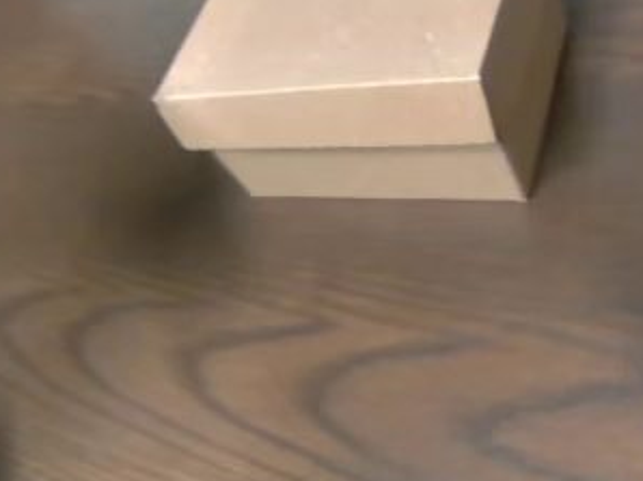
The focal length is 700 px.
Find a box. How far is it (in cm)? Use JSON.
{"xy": [361, 76], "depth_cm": 33.8}
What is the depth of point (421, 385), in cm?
36.9
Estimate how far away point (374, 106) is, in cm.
34.4
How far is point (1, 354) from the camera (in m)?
0.53
